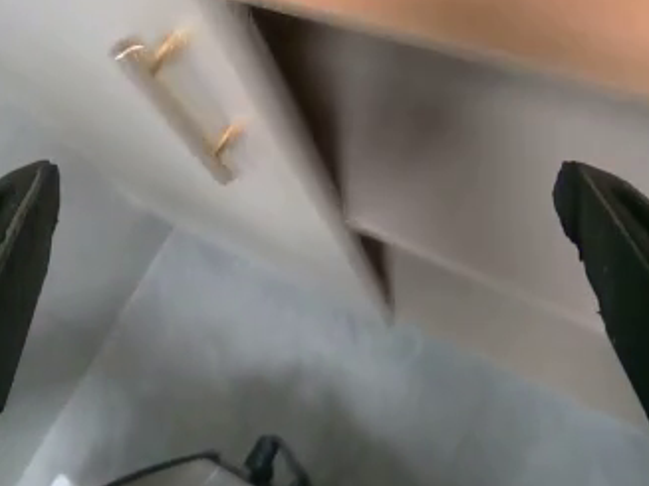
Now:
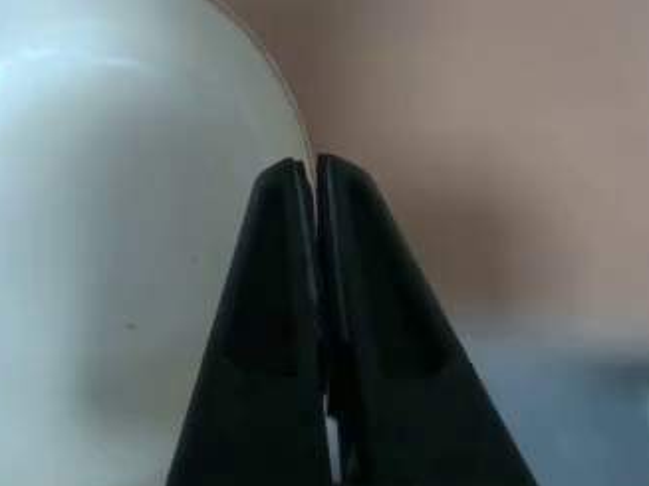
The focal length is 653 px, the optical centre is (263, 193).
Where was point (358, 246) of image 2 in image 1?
on the gripper
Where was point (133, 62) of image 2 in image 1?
out of view
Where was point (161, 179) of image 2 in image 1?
out of view
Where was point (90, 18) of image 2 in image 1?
out of view
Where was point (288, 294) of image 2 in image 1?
on the gripper
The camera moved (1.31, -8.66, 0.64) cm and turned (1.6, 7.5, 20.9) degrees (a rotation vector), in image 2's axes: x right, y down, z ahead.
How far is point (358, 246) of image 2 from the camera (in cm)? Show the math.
Same point in image 1: it moves with the camera, so can't triangulate
Depth by eye ≈ 9.4 cm
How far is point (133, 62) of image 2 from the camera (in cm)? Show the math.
Same point in image 1: out of view, so can't triangulate
Depth by eye ≈ 14.9 cm
